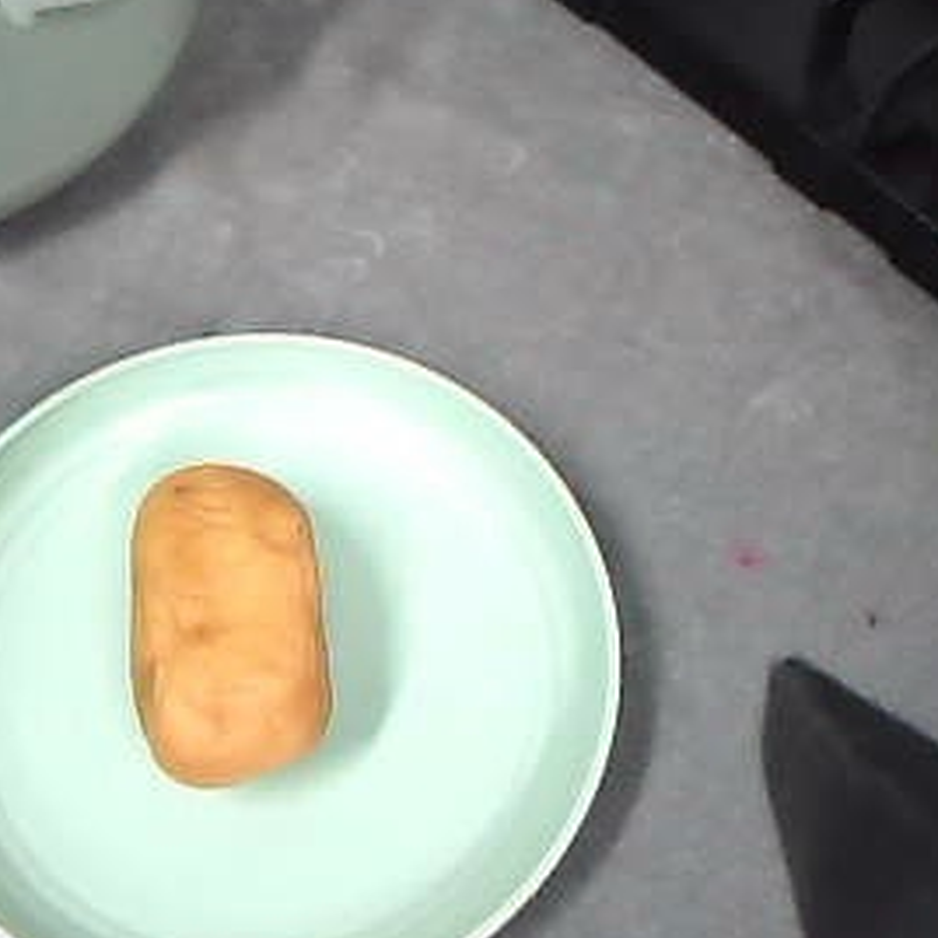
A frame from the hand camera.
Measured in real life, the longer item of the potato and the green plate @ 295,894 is the green plate.
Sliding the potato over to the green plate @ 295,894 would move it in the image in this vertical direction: down.
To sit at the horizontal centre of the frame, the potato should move right.
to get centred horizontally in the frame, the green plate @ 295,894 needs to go right.
